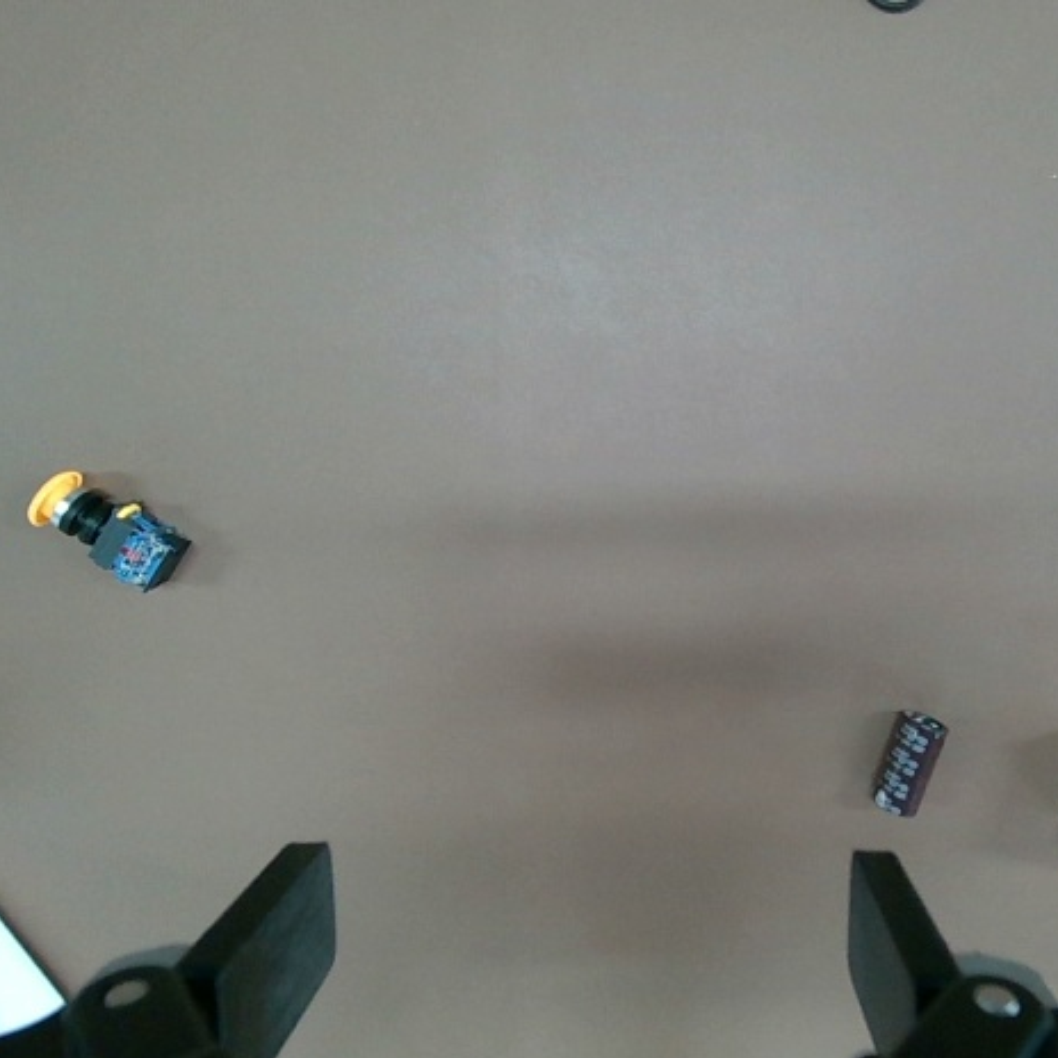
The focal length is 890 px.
To get the dark ribbed cylinder to the horizontal middle of the wrist-camera image, which way does it need to be moved sideways? left
Which way, left or right, should the orange-capped push button be dragged across the image to reach the dark ribbed cylinder? right
As seen in the frame, should the dark ribbed cylinder be carried up or down to reach the orange-capped push button? up
Is a finger opening of 6 centimeters too small for the dark ribbed cylinder? Answer yes or no. no
